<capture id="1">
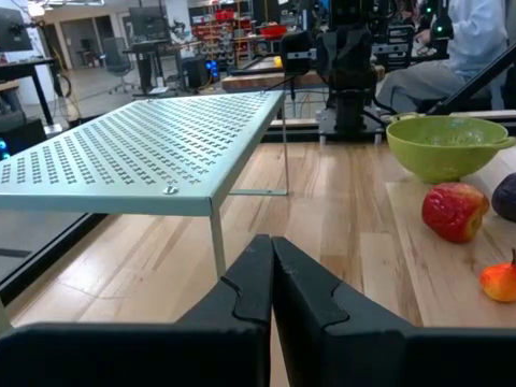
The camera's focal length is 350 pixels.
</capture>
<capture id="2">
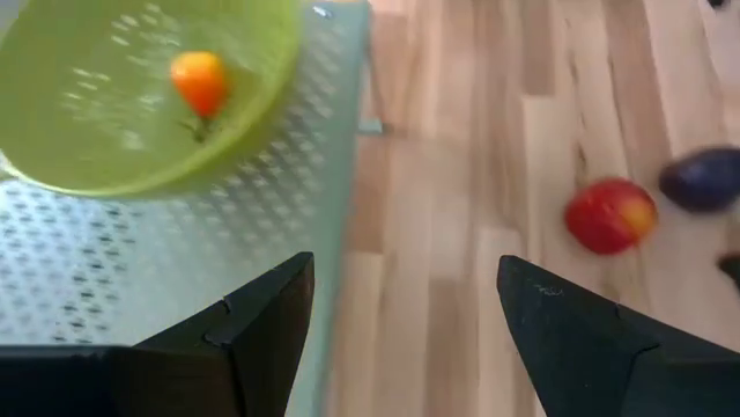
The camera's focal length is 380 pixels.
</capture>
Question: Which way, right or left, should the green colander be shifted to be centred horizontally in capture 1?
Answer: left

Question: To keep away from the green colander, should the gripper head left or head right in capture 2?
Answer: right

